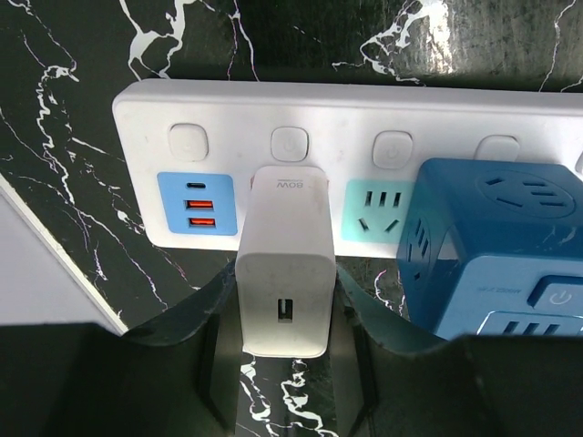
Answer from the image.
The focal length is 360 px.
line length point 99,245 to point 67,372 (mm) = 215
camera depth of point 472,130 (mm) = 137
point 295,333 observed depth (mm) = 123
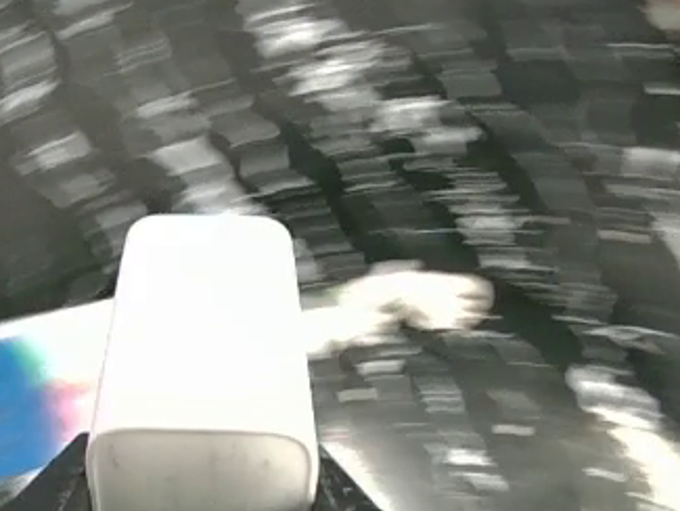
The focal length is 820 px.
line length point 327,440 to point 319,480 (mm) = 337
camera depth of point 335,218 (mm) = 483
point 455,200 observed depth (mm) = 501
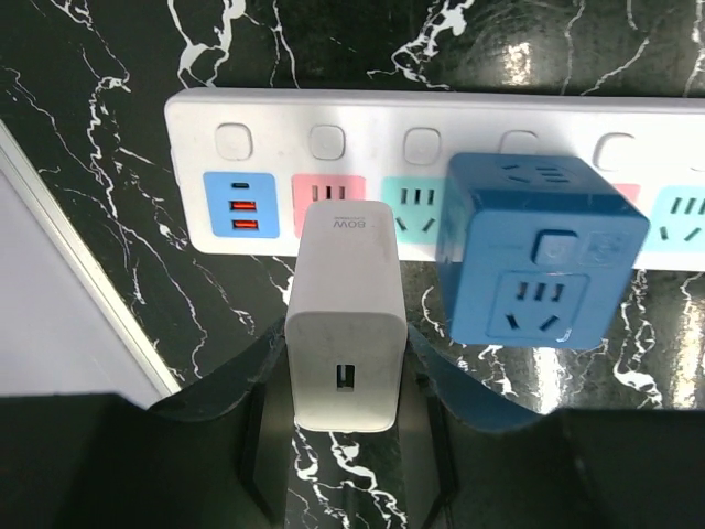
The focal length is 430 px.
line length point 41,425 to point 568,95 (mm) = 230
camera depth of point 336,240 (mm) = 132
point 356,55 observed depth (mm) = 198
